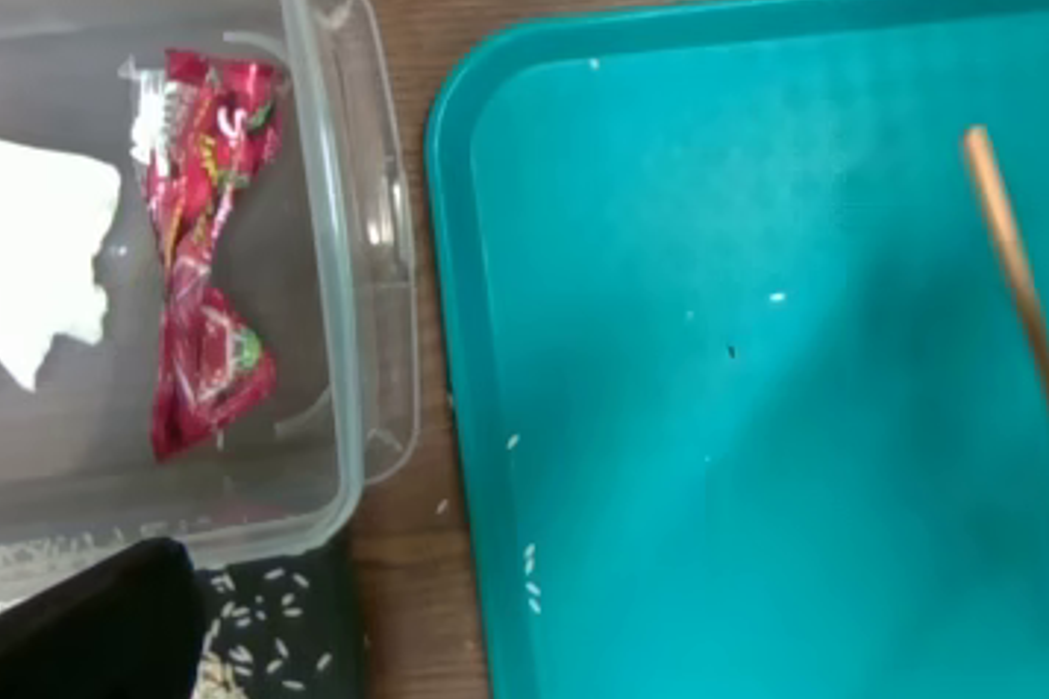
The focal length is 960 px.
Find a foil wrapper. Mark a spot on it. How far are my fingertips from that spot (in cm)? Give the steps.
Where the fingertips would meet: pixel (652, 593), depth: about 9.5 cm
Foil wrapper: pixel (201, 254), depth: about 30.5 cm
Ahead = object depth - fingertip depth = 30.5 - 9.5 = 21.0 cm
Right of the fingertips: about -14.7 cm
Down from the fingertips: about -3.4 cm
Distance = sqrt(ahead^2 + right^2 + down^2) = sqrt(21.0^2 + (-14.7)^2 + (-3.4)^2) = 25.9 cm
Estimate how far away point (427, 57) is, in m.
0.358
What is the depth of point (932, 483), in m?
0.377
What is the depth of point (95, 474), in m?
0.333
